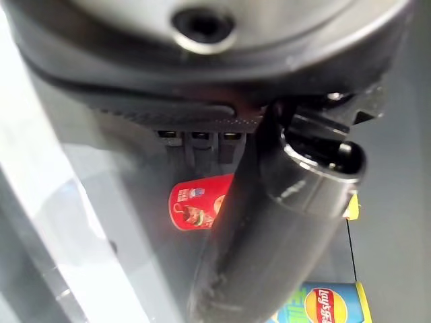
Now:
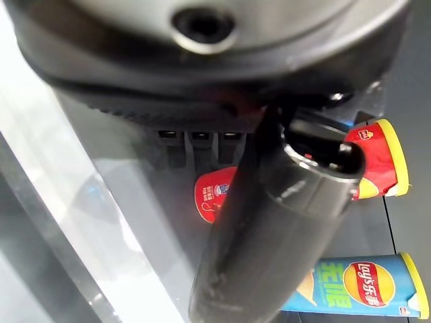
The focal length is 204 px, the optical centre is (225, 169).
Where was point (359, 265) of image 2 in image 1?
[320, 291]
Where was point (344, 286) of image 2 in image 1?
[305, 309]
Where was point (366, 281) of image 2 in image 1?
[324, 307]
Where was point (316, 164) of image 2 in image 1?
on the gripper
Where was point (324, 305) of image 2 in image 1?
out of view
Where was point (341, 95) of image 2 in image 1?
on the gripper
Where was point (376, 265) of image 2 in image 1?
[334, 292]
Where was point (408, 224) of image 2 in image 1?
[368, 250]
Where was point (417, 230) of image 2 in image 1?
[375, 256]
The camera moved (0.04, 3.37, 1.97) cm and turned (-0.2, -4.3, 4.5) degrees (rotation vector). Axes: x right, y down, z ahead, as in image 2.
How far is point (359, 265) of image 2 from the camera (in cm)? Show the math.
Match in image 1: (320, 291)
Lens distortion: small
Without the rotation = (320, 291) rotated by (0.2, 4.3, -4.5) degrees = (349, 286)
Disparity in y = 286 - 265 = 21 px
Pixels from centre = 286 - 169 = 117 px
Depth = (focal length * move down - pixels from centre * move ahead) / disparity = (204 * 3.37 - 117 * 1.97) / 21 = (687.48 - 230.49) / 21 = 456.99 / 21 = 21.8 cm
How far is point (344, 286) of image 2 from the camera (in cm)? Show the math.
Match in image 1: (305, 309)
Lens distortion: small
Without the rotation = (305, 309) rotated by (0.2, 4.3, -4.5) degrees = (334, 305)
Disparity in y = 305 - 286 = 19 px
Pixels from centre = 305 - 169 = 136 px
Depth = (focal length * move down - pixels from centre * move ahead) / disparity = (204 * 3.37 - 136 * 1.97) / 19 = (687.48 - 267.92) / 19 = 419.56 / 19 = 22.1 cm
